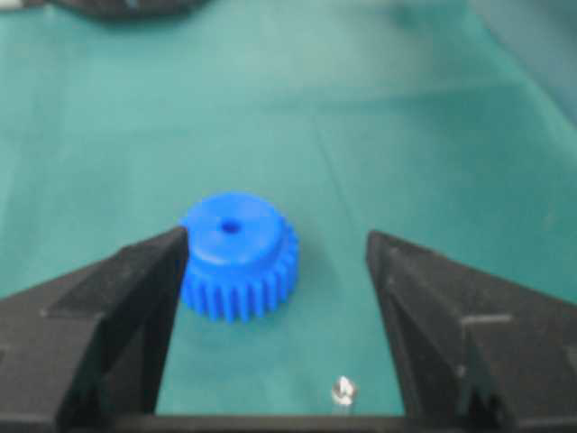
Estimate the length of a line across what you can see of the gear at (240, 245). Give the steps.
Physical size ≈ 7.8 cm
Edge pixels: (239, 319), (241, 192)
Size in pixels = sqrt((241 - 239)^2 + (319 - 192)^2) = 127 px
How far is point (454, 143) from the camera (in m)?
0.47
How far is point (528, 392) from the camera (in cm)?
8.0
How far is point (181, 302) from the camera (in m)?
0.36
